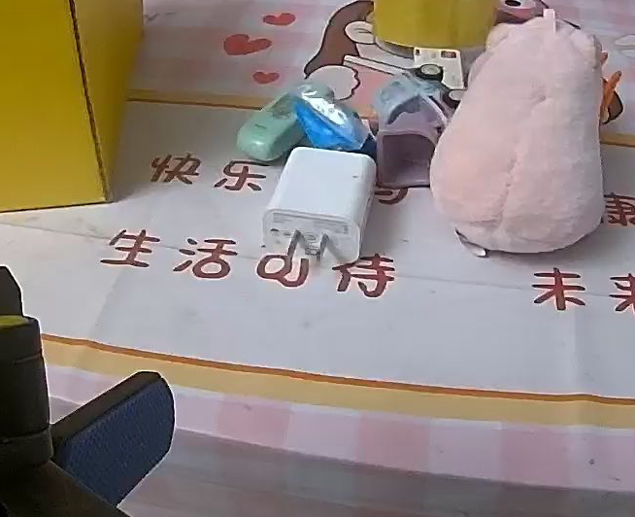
Can you tell how far the surface at (291, 239) is from the camera? Tell me briefly.
=> Roughly 13.0 inches.
From this vantage point, how far off is the pink plush at (522, 154)? Tell me briefly.
=> Approximately 11.6 inches.
From the camera, how far is the surface at (323, 451)? Tell me briefly.
=> Maybe 10.3 inches.
dist the surface at (291, 239) to the pink plush at (522, 154)? Tell me briefly.
=> Roughly 4.3 inches.
What's the distance to the surface at (433, 366) from the camera position? Tell me briefly.
=> 11.4 inches.
Is the surface at (164, 359) further away from the camera than the surface at (172, 34)? Reply YES or NO.
=> NO
From this vantage point, how far off is the surface at (571, 95)? Tell me briefly.
=> That's 11.5 inches.
